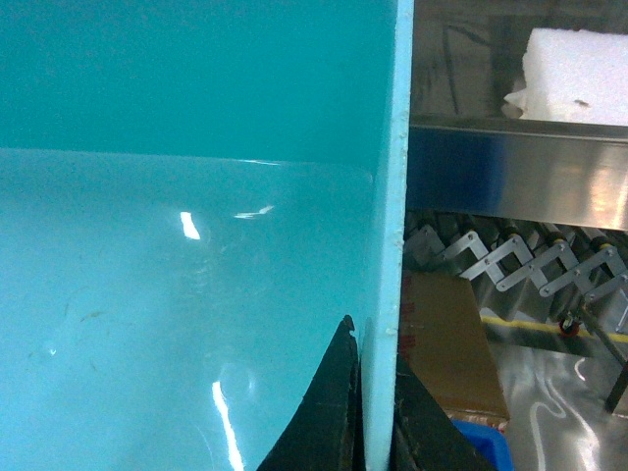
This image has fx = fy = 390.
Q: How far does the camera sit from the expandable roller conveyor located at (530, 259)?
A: The estimated depth of the expandable roller conveyor located at (530, 259) from the camera is 1.057 m.
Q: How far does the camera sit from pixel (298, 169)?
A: The estimated depth of pixel (298, 169) from the camera is 0.202 m.
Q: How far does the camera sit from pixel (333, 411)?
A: The estimated depth of pixel (333, 411) from the camera is 0.069 m.
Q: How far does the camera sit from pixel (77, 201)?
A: The estimated depth of pixel (77, 201) from the camera is 0.207 m.
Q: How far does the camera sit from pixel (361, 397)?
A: The estimated depth of pixel (361, 397) from the camera is 0.081 m.
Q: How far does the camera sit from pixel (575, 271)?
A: The estimated depth of pixel (575, 271) from the camera is 1.012 m.
